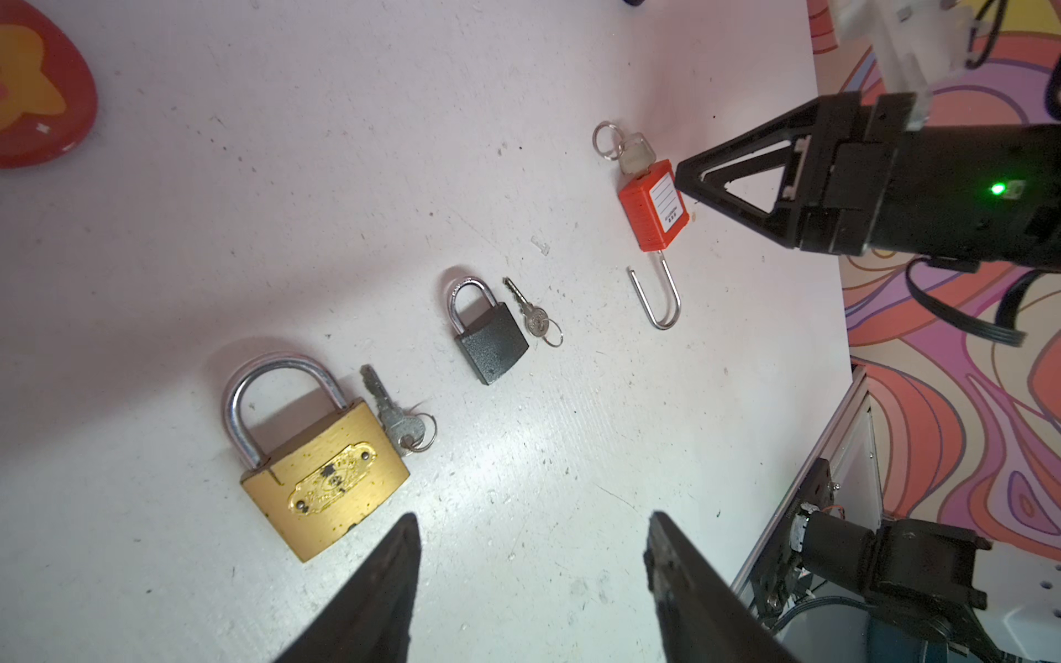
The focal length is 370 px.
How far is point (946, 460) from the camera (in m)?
0.556
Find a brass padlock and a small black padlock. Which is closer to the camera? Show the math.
Brass padlock: at (321, 477), depth ≈ 14.3 cm
Small black padlock: at (492, 344), depth ≈ 19.1 cm
Depths: 14.3 < 19.1
Closer to the camera: brass padlock
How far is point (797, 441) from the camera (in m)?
0.442
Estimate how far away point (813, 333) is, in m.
0.463
